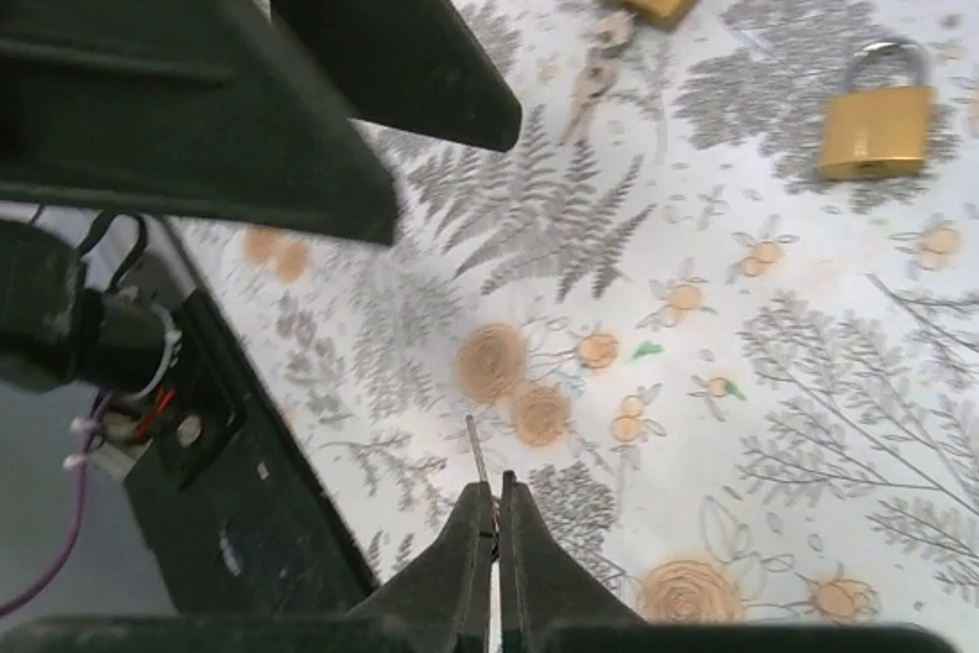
[request] Can you estimate how wide the brass padlock @ (876, 127) actually is? Reply in plain English.
[reply] 1.4 inches wide.
